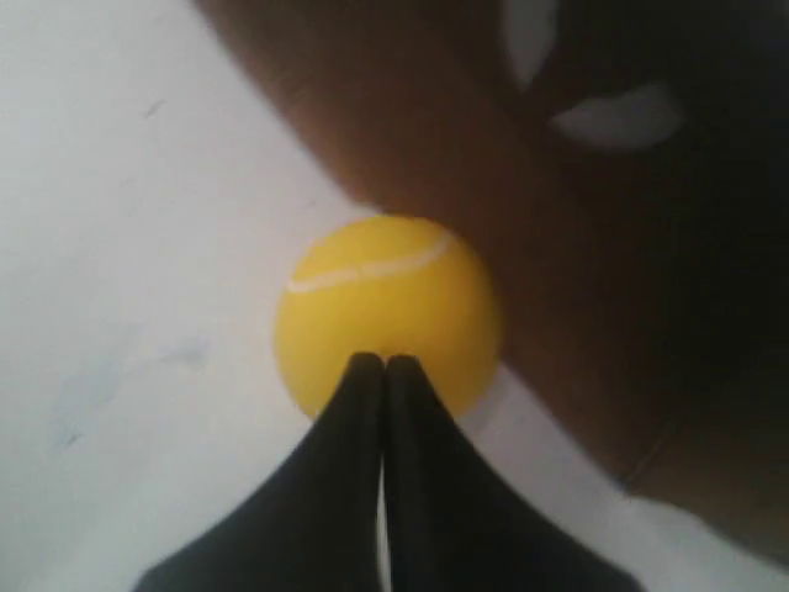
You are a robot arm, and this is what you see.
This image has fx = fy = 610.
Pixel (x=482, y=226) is 0.00 meters above the table.
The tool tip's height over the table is 0.05 meters.
